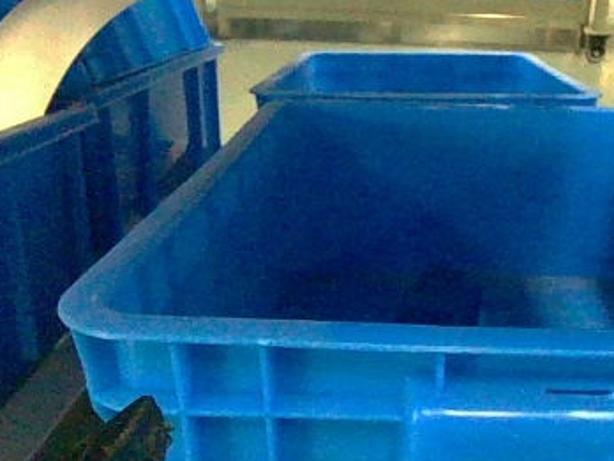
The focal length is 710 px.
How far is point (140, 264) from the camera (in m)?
0.255
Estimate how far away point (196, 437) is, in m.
0.219
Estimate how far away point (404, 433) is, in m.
0.208
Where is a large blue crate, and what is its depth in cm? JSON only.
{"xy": [380, 75], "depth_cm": 101.9}
